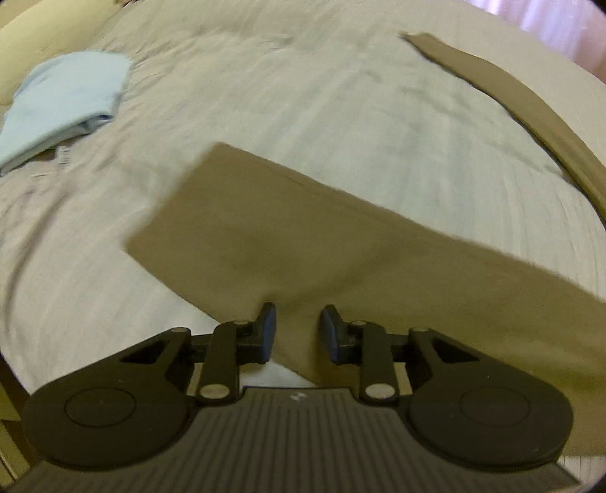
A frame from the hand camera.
> Which lies at the greater depth: pixel (367, 299) or pixel (162, 82)?
Pixel (162, 82)
> How far into the scene is pixel (360, 336), counting from the camera? No need to be exact.
0.10 metres
> Based on this photo, what's the distance between pixel (281, 355) and pixel (85, 146)? No need to be exact.
0.29 metres
